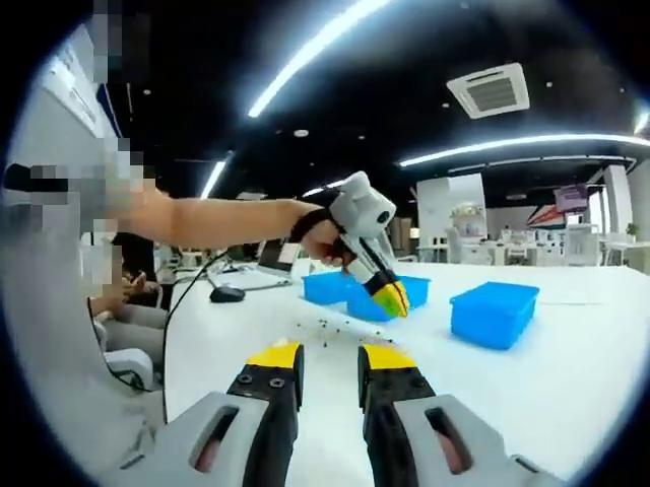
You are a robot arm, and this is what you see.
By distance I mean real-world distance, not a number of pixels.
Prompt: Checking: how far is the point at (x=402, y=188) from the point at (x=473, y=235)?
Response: 2.298 m

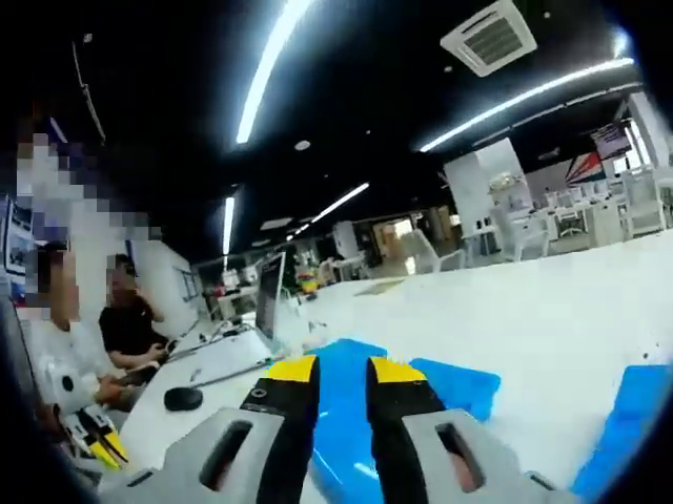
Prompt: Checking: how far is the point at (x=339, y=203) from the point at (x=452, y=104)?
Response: 3.218 m

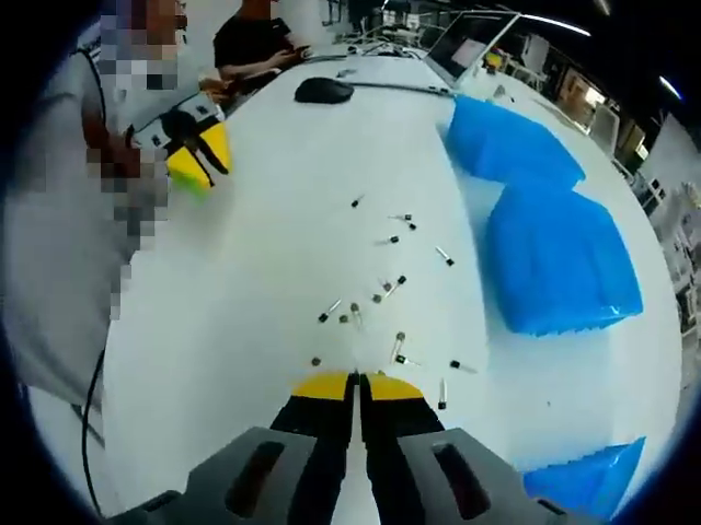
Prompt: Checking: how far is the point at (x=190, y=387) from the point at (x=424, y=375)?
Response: 0.157 m

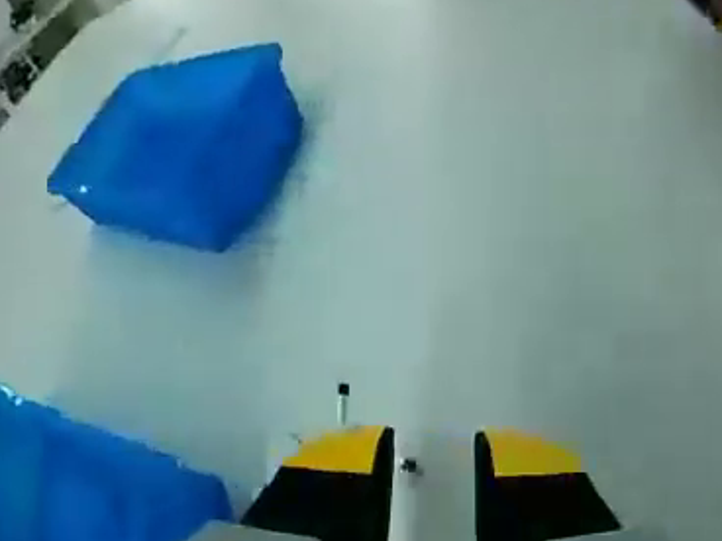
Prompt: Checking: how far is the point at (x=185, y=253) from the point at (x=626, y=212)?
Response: 0.238 m

